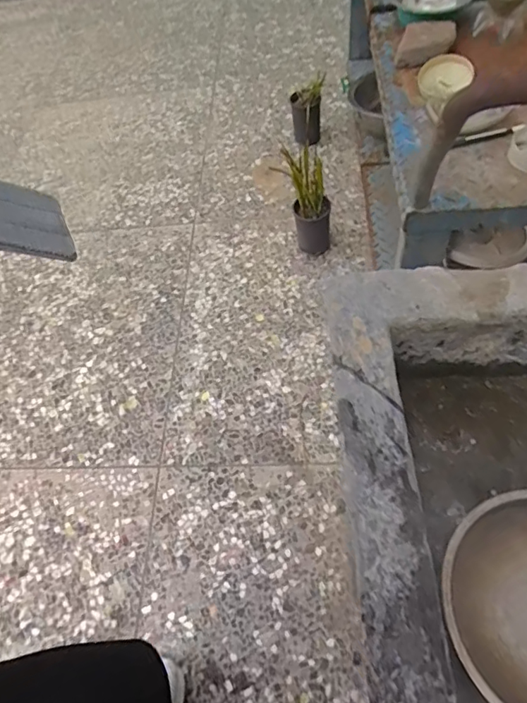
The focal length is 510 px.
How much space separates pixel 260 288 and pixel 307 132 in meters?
0.77

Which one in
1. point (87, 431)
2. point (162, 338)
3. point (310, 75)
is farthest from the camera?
point (310, 75)

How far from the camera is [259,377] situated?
5.013ft

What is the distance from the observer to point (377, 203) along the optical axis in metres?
1.51

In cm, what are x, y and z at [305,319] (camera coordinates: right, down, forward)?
(13.4, -10.8, 162.3)

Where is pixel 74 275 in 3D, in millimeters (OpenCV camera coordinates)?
(-707, -289, 1864)

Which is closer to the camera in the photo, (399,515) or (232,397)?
(399,515)

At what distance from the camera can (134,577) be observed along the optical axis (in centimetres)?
128.2

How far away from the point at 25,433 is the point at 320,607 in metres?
0.95

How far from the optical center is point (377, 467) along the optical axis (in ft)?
2.01

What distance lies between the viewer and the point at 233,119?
229.0 centimetres

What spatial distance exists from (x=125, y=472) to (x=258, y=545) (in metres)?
0.41

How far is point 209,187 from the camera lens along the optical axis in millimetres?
2059

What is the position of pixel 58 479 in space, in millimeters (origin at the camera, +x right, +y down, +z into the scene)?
(-567, 349, 1429)

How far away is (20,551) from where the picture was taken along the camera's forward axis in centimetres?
133.5

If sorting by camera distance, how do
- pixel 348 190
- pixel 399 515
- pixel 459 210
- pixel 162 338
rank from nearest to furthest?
1. pixel 399 515
2. pixel 459 210
3. pixel 162 338
4. pixel 348 190

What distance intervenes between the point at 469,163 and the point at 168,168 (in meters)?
1.57

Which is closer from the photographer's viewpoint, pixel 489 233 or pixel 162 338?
pixel 489 233

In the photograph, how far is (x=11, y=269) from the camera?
189.9 cm

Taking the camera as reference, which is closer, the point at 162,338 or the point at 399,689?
the point at 399,689

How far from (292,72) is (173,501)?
2.11 meters

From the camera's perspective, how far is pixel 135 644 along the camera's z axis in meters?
0.75

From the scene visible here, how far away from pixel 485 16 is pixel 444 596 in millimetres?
1081
